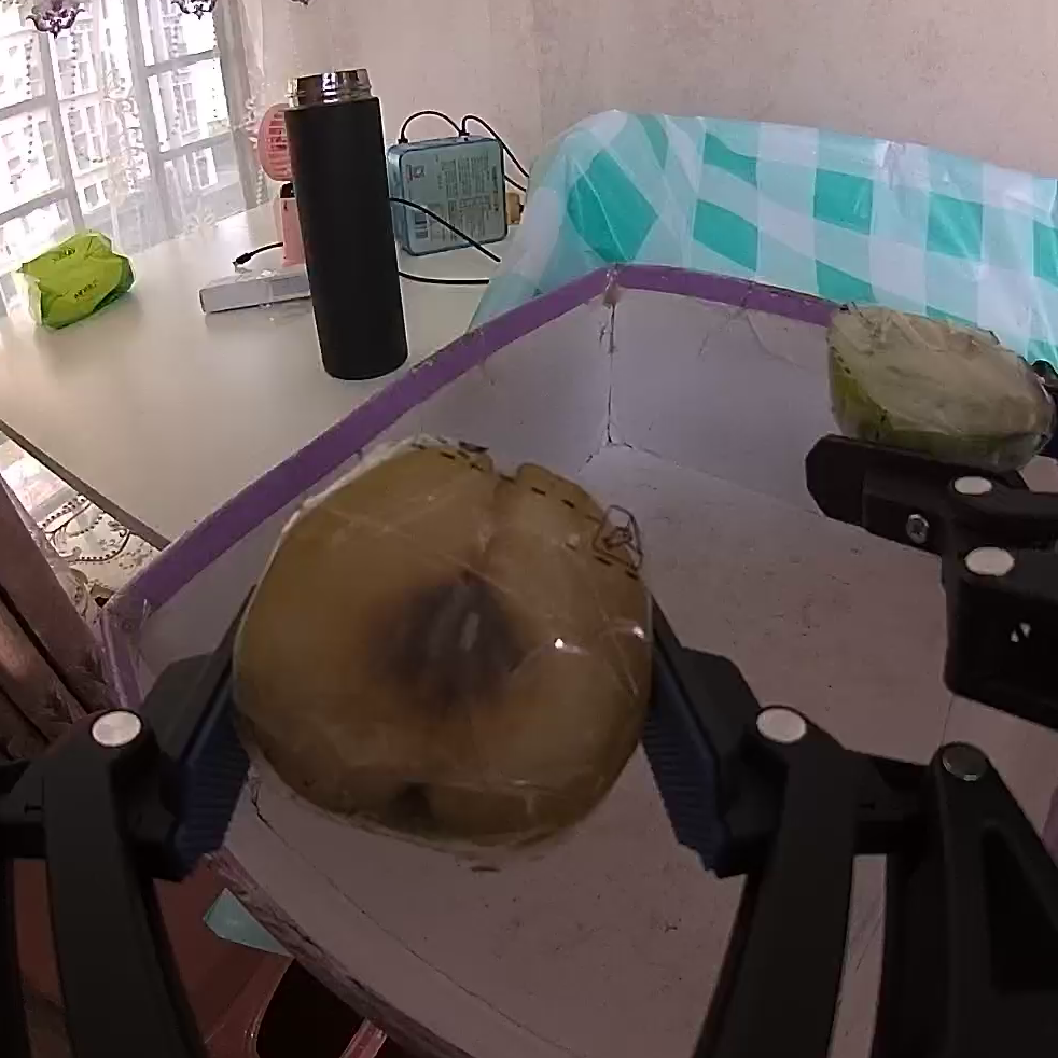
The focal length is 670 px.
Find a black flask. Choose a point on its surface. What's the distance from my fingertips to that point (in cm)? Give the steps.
Where the fingertips would meet: pixel (450, 606), depth: about 13.1 cm
Black flask: pixel (344, 222), depth: about 43.0 cm
Forward = object depth - fingertip depth = 43.0 - 13.1 = 29.9 cm
Right of the fingertips: about -7.2 cm
Down from the fingertips: about -17.7 cm
Total distance = sqrt(forward^2 + right^2 + down^2) = sqrt(29.9^2 + (-7.2)^2 + (-17.7)^2) = 35.5 cm
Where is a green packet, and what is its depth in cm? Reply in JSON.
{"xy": [74, 276], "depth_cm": 68.8}
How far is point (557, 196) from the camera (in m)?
0.355
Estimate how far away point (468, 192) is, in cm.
71.5
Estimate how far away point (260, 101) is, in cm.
102.7
